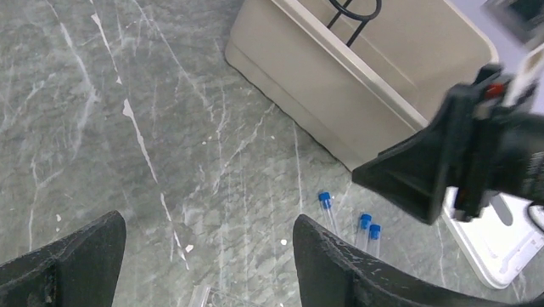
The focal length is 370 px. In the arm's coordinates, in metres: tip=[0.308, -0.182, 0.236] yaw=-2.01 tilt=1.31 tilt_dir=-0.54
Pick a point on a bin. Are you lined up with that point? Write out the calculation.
Bin: pixel (360, 92)
Spot straight below the gripper: (128, 283)
Error right in the picture: about 0.194 m
Error up in the picture: about 0.185 m
Picture right, in the arm's axes = (cos(yaw), sin(yaw)) = (cos(-2.01), sin(-2.01)) = (-0.425, -0.905)
Picture up, in the arm's axes = (-sin(yaw), cos(yaw)) = (0.905, -0.425)
Move = error right * picture right + error up * picture up = 0.194 * (-0.425, -0.905) + 0.185 * (0.905, -0.425) = (0.085, -0.254) m
New position = tip + move = (0.308, -0.182) + (0.085, -0.254) = (0.393, -0.436) m
Distance to move = sqrt(0.085^2 + (-0.254)^2) = 0.268 m
Lined up (within 0.02 m)? 0.268 >= 0.02, so no
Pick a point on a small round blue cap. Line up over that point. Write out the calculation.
Small round blue cap: pixel (375, 230)
Spot straight below the gripper: (128, 283)
Error right in the picture: about 0.299 m
Error up in the picture: about 0.081 m
Picture right, in the arm's axes = (cos(yaw), sin(yaw)) = (cos(-2.01), sin(-2.01)) = (-0.425, -0.905)
Picture up, in the arm's axes = (-sin(yaw), cos(yaw)) = (0.905, -0.425)
Move = error right * picture right + error up * picture up = 0.299 * (-0.425, -0.905) + 0.081 * (0.905, -0.425) = (-0.054, -0.305) m
New position = tip + move = (0.308, -0.182) + (-0.054, -0.305) = (0.254, -0.487) m
Distance to move = sqrt((-0.054)^2 + (-0.305)^2) = 0.310 m
Lined up already (within 0.02 m)? 0.310 >= 0.02, so no
